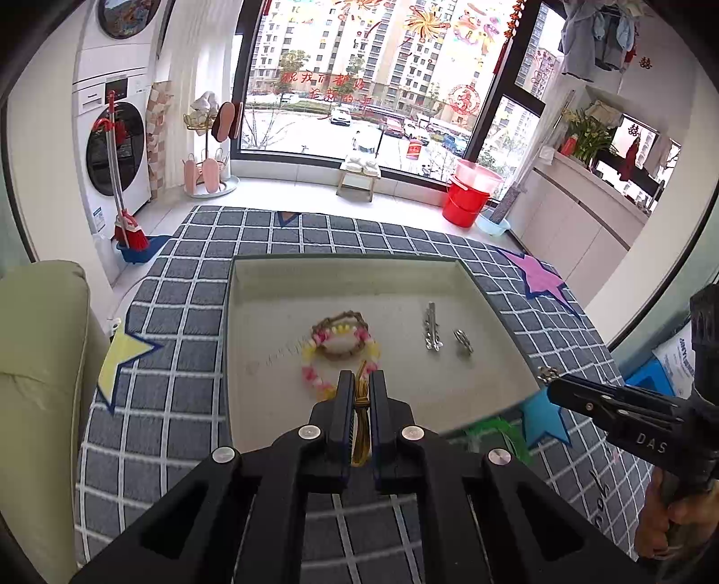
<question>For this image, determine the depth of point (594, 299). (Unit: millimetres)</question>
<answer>about 1141 millimetres</answer>
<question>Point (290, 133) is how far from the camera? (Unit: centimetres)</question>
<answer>about 163.2 centimetres</answer>
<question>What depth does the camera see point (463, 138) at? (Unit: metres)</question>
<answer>about 1.735 metres</answer>
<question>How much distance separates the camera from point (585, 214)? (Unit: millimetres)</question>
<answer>about 1262 millimetres</answer>
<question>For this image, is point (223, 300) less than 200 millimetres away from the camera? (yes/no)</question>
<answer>no</answer>
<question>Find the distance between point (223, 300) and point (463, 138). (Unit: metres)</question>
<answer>about 2.156 metres</answer>
